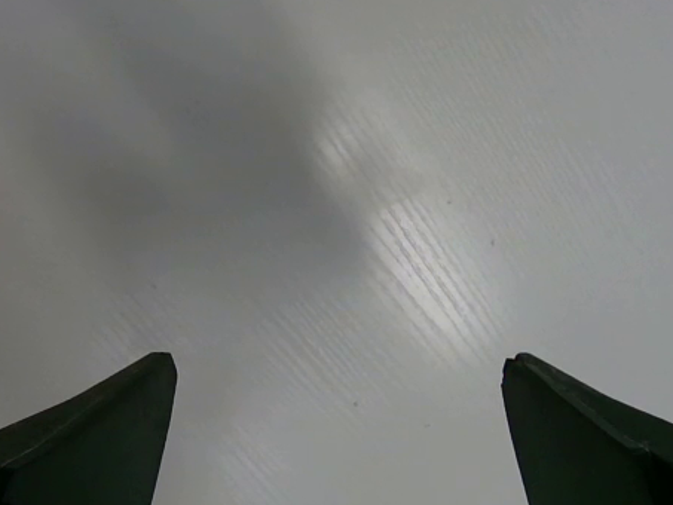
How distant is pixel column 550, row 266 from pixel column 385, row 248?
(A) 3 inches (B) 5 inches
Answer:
(A)
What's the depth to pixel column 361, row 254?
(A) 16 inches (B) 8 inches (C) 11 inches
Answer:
(C)
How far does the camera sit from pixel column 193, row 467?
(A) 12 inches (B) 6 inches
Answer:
(A)
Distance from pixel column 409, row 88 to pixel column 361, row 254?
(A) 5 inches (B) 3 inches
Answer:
(B)
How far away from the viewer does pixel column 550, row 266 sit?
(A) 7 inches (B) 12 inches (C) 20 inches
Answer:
(B)
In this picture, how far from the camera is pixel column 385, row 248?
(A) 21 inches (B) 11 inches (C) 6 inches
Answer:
(B)
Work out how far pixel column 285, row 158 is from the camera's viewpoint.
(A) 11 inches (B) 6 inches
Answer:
(A)
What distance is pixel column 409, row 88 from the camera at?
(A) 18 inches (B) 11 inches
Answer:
(B)
